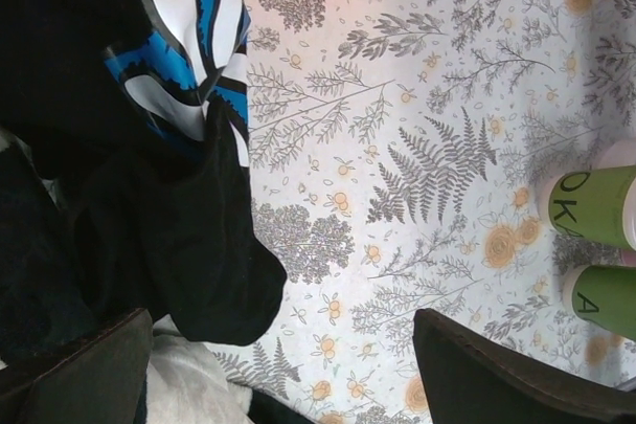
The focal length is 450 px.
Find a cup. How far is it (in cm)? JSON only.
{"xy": [619, 297], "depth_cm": 44.8}
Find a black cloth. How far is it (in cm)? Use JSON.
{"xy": [3, 52], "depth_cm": 21.7}
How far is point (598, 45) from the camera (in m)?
0.471
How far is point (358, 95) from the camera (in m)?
0.382
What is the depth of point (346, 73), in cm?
37.5
